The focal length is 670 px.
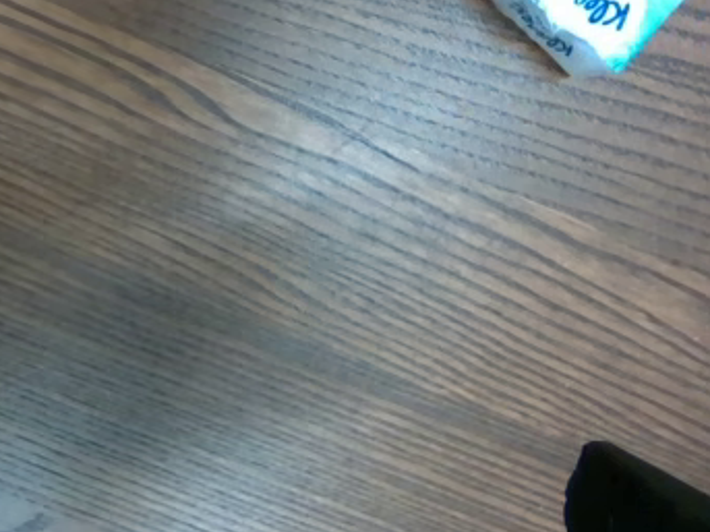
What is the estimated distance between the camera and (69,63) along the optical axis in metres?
0.197

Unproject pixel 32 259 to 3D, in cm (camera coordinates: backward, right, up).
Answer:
(-20.5, -10.5, 0.2)

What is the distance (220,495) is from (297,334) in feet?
0.209

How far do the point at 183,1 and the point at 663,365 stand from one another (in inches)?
8.17

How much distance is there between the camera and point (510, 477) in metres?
0.256

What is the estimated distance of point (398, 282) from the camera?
0.233 meters

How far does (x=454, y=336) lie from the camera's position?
0.241 metres

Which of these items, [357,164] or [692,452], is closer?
[357,164]

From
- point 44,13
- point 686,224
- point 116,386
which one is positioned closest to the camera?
point 44,13

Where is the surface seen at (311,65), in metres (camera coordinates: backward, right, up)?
(-0.213, -0.014, 0.064)

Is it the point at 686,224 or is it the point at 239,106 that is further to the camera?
the point at 686,224

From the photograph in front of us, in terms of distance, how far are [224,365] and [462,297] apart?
84mm

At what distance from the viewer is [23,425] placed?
215 mm

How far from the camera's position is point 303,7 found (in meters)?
0.209

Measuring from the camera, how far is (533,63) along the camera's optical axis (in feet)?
0.750

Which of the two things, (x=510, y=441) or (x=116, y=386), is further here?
(x=510, y=441)

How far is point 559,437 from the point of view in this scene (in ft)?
0.843

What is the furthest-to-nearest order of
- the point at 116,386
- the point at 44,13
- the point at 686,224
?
the point at 686,224
the point at 116,386
the point at 44,13

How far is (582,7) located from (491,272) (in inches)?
3.44

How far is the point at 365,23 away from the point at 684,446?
0.623 feet

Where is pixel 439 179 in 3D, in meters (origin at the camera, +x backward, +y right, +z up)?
(-0.229, 0.027, 0.029)

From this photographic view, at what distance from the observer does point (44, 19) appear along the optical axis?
0.631 feet

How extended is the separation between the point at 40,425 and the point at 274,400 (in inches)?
3.14
